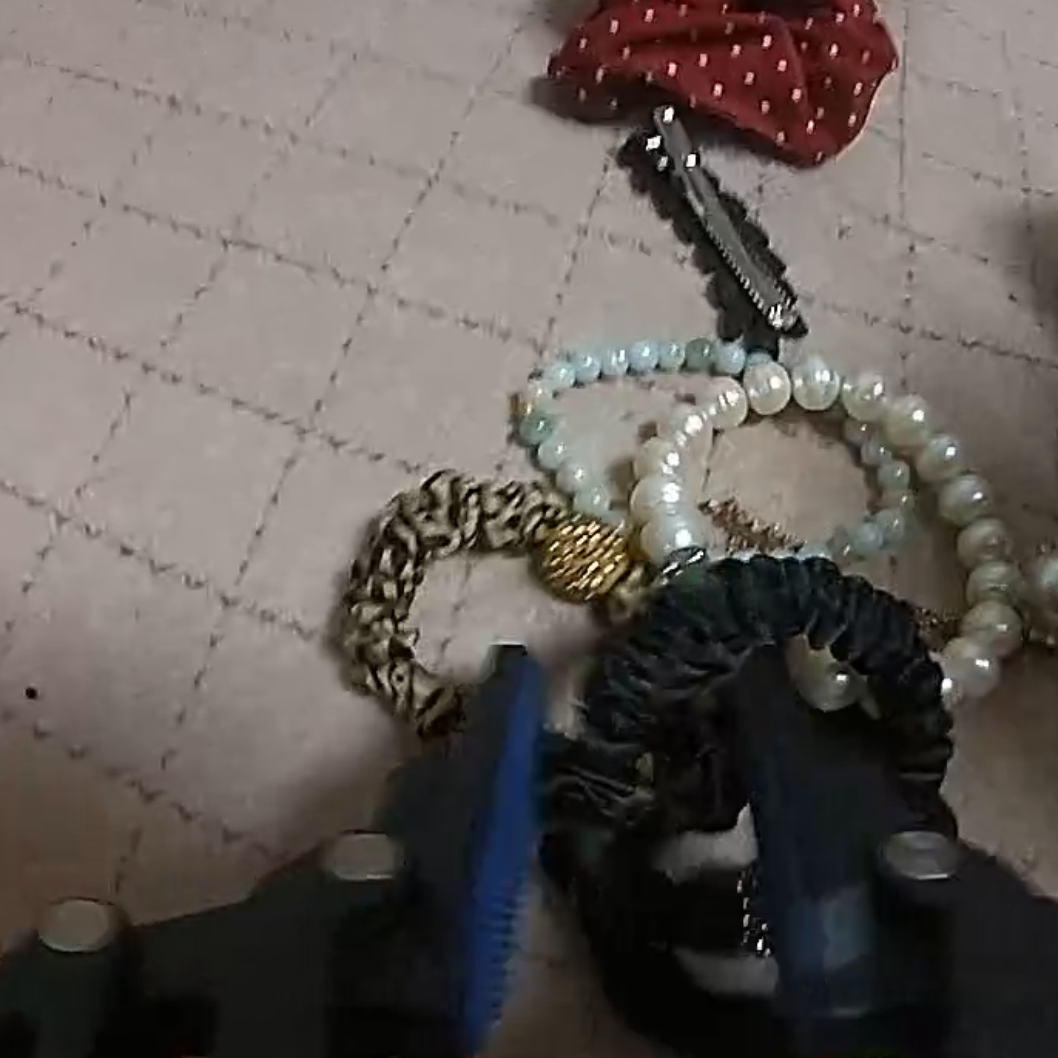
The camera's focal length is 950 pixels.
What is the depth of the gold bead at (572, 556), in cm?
14.0
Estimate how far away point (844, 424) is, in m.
0.17
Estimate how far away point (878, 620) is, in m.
0.12
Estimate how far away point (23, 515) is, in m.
0.14
